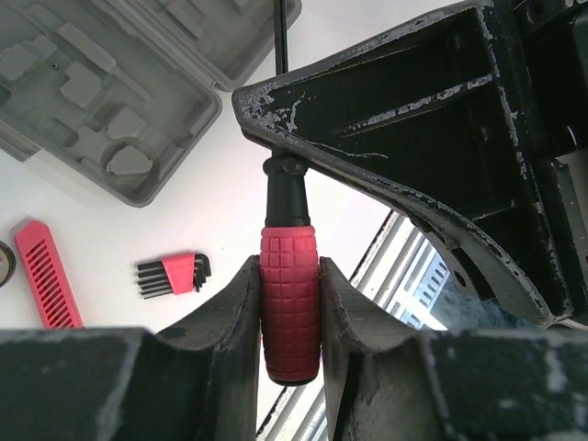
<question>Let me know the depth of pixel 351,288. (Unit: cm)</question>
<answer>10.5 centimeters.</answer>
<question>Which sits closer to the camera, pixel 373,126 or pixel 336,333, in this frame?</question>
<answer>Pixel 336,333.</answer>
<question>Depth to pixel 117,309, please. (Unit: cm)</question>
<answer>30.1 centimeters.</answer>
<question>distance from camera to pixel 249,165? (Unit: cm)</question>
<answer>34.8 centimeters.</answer>
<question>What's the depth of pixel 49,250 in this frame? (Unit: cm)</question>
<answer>26.9 centimeters.</answer>
